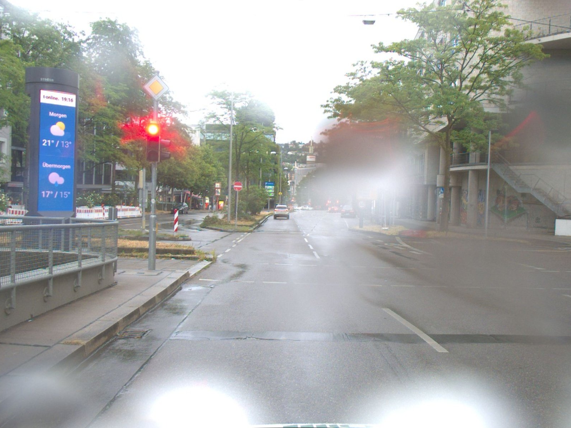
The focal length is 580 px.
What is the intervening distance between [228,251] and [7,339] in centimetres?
1490

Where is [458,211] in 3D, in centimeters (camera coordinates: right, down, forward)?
(1596, -23, 5277)

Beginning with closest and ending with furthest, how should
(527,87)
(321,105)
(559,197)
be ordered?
(527,87) → (559,197) → (321,105)

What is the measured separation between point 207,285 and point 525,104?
1410 inches

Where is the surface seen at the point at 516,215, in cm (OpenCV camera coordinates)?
(1738, 8, 4296)

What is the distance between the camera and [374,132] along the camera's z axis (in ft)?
144

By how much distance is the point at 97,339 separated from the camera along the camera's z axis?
6.30m

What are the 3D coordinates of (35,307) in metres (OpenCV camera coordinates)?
(-3.04, 1.08, 7.08)

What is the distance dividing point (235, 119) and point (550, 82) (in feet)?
78.7

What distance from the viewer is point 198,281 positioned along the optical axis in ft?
39.5

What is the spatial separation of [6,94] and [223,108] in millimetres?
16482

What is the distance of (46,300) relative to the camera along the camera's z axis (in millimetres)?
7394

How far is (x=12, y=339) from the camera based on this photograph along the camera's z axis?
6116 millimetres

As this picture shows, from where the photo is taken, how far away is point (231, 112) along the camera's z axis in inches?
1826

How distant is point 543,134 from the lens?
51.5 meters

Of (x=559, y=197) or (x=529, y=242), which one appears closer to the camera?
(x=529, y=242)

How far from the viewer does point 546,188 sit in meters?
40.9

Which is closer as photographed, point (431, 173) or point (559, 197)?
point (559, 197)

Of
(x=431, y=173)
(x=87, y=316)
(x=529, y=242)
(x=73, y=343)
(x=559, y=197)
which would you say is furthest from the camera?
(x=431, y=173)

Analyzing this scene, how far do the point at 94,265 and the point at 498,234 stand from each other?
31.9m

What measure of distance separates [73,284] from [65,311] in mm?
717

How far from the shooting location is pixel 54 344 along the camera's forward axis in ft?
19.6
